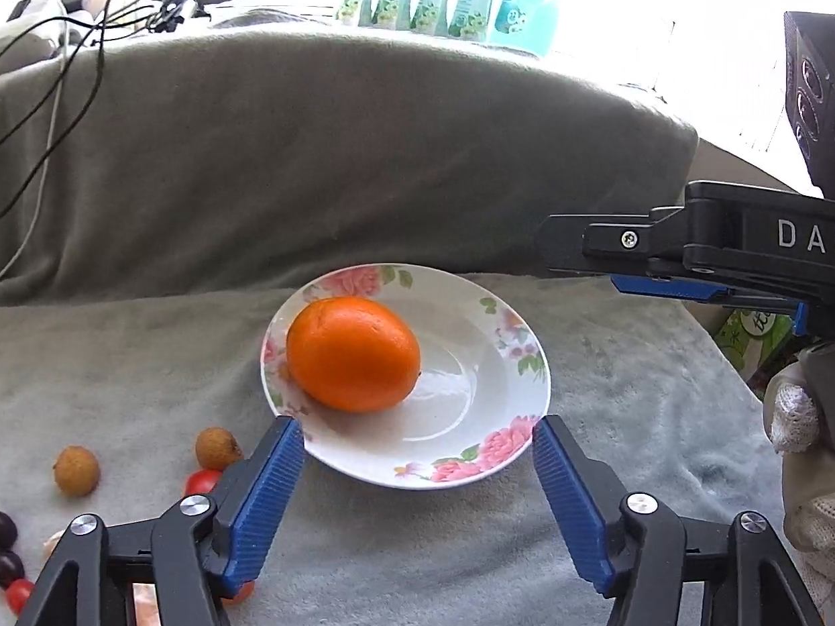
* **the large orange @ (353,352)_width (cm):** 7.2
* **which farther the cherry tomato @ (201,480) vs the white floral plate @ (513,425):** white floral plate
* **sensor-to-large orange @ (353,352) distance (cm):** 20.5
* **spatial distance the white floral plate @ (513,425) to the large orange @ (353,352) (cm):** 10.1
